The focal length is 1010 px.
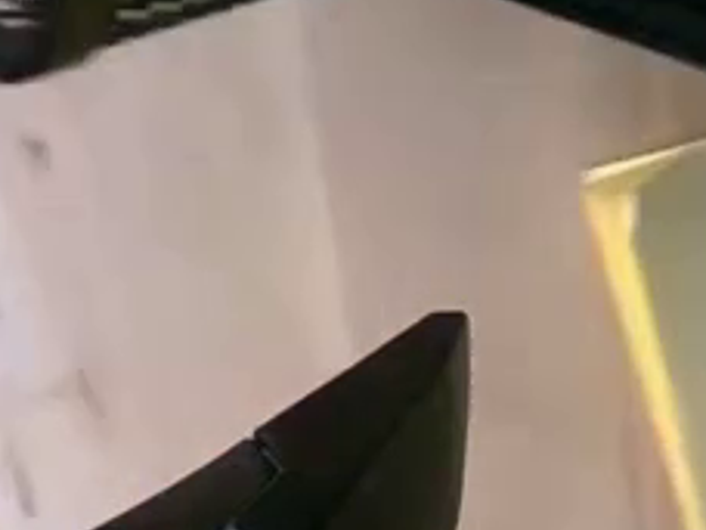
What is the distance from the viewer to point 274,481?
0.072 meters

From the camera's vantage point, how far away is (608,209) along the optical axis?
5.88 inches

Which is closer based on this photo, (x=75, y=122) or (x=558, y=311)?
(x=558, y=311)

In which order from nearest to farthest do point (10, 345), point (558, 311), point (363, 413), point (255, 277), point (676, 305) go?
point (363, 413)
point (676, 305)
point (558, 311)
point (255, 277)
point (10, 345)

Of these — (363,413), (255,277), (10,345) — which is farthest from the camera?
(10,345)

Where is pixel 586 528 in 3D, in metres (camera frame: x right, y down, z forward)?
(0.041, 0.046, 0.175)

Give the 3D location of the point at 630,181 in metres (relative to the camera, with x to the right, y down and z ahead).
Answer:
(0.041, -0.012, 0.143)

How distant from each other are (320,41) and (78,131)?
49mm

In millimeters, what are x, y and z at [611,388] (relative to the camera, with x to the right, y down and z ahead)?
(43, 21, 163)

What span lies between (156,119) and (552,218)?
0.226 feet

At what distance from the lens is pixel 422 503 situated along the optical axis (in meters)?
0.086

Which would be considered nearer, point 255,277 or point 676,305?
point 676,305

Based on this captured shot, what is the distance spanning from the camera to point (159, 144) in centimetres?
18.0

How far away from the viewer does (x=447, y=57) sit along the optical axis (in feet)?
0.503

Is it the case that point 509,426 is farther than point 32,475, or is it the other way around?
point 32,475

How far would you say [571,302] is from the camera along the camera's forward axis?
0.527ft

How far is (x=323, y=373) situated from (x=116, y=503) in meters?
0.057

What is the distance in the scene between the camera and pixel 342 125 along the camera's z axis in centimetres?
16.5

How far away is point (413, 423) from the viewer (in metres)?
0.081

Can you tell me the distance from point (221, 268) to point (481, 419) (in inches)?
2.06

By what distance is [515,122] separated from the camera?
0.502ft

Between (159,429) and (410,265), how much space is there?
0.063 meters
